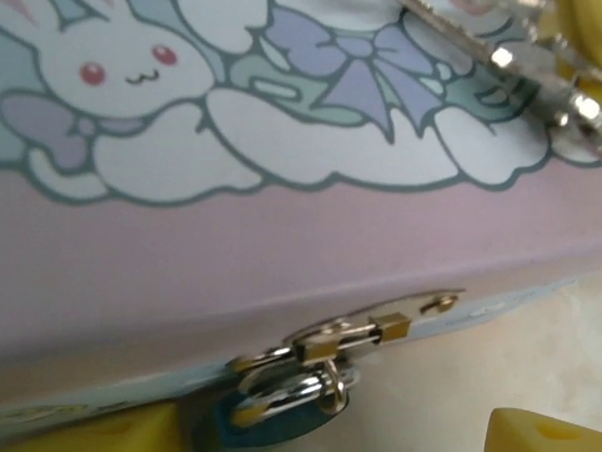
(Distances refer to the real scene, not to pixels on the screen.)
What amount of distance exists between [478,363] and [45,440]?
10.3 centimetres

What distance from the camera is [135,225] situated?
4.7 centimetres

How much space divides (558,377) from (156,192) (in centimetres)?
13.4

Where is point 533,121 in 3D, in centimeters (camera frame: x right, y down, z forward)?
(2.9, -1.3, 6.0)

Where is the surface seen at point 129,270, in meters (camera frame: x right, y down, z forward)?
(-0.015, 0.004, 0.045)

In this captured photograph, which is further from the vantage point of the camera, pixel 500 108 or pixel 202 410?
pixel 202 410

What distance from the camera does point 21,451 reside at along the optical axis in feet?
0.238

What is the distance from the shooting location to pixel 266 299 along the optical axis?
0.047 m

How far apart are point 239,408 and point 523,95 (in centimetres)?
6.2

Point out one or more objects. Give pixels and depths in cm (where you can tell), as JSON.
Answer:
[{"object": "tiny dark teal padlock", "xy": [267, 425], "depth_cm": 8.2}, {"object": "cartoon-printed tin", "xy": [315, 241], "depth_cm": 5.0}, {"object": "brass hasp", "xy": [346, 332]}, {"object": "keys", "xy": [466, 39], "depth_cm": 6.2}]

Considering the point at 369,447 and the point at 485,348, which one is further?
the point at 485,348

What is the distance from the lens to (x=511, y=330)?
0.455 feet

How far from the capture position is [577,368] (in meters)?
0.140

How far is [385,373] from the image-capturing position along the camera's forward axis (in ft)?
0.391

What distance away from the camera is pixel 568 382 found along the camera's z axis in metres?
0.137

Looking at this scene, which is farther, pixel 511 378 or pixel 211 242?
pixel 511 378

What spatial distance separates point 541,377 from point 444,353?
0.108 ft

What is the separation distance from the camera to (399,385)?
4.69 inches
